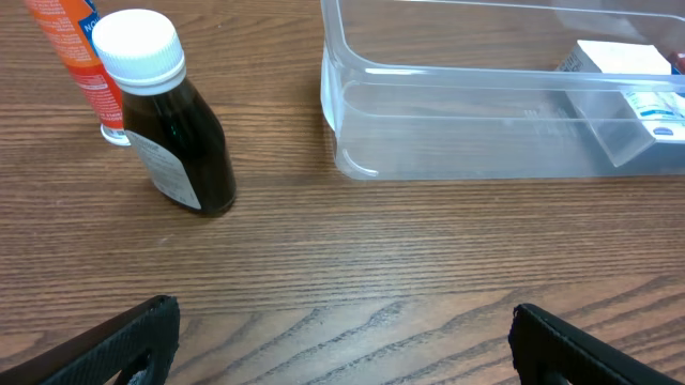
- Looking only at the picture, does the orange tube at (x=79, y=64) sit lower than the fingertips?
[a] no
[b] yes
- [a] no
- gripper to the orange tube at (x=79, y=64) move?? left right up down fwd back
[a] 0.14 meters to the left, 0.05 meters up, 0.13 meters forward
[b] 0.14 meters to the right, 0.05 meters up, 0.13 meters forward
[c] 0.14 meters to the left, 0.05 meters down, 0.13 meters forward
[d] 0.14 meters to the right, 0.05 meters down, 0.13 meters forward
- [a] 0.14 meters to the left, 0.05 meters up, 0.13 meters forward
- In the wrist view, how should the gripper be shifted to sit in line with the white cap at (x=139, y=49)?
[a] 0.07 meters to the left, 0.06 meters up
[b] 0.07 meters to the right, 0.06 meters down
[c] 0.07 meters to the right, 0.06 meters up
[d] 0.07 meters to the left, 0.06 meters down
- [a] 0.07 meters to the left, 0.06 meters up
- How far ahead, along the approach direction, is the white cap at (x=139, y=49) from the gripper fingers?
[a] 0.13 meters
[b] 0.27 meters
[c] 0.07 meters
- [c] 0.07 meters
